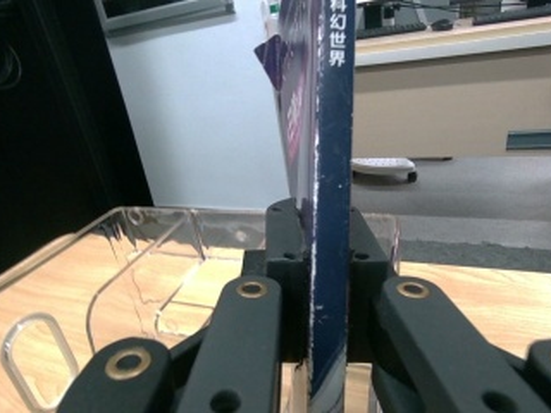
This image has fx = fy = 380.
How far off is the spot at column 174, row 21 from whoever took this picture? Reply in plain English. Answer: In this image, the depth of the spot at column 174, row 21 is roughly 1.476 m.
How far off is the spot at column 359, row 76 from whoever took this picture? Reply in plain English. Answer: In this image, the depth of the spot at column 359, row 76 is roughly 1.332 m.
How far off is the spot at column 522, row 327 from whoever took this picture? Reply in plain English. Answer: In this image, the depth of the spot at column 522, row 327 is roughly 0.318 m.
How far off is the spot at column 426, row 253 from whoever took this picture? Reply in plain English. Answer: In this image, the depth of the spot at column 426, row 253 is roughly 1.414 m.
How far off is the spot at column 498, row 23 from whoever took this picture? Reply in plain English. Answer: In this image, the depth of the spot at column 498, row 23 is roughly 1.206 m.
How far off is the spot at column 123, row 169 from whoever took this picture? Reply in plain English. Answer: In this image, the depth of the spot at column 123, row 169 is roughly 1.707 m.
